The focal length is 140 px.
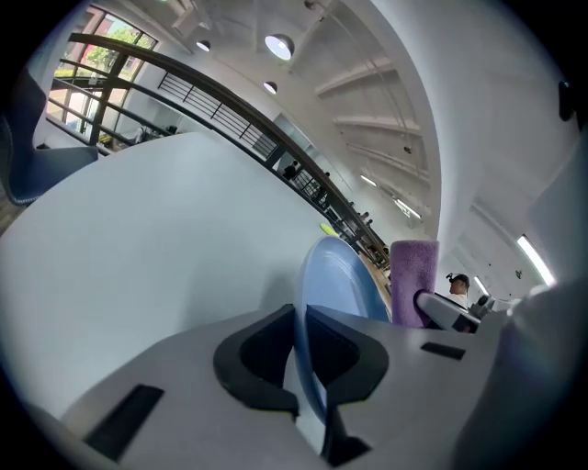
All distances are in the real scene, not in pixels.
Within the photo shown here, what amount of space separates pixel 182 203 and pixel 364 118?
18.845 feet

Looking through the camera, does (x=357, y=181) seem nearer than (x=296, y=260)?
No

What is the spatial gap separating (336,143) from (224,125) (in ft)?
17.032

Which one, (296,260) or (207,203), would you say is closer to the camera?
(207,203)

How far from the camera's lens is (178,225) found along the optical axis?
157 mm

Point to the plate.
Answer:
(332,281)

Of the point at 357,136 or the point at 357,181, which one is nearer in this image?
the point at 357,136

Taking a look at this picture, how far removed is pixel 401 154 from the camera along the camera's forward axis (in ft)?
10.756

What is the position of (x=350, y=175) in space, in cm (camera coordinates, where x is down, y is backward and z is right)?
(-323.5, -652.5, 294.8)

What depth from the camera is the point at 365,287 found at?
0.696 feet

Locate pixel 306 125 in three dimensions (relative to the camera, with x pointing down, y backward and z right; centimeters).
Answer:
(-515.6, -529.3, 59.7)

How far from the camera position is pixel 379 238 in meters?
5.329

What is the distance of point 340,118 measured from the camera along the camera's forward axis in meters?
4.593

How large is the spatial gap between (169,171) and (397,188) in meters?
6.579

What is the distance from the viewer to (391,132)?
9.686 feet

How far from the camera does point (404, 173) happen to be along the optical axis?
374.2 cm

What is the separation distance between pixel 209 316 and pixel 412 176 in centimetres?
560.5

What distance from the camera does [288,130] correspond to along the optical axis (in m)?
5.520
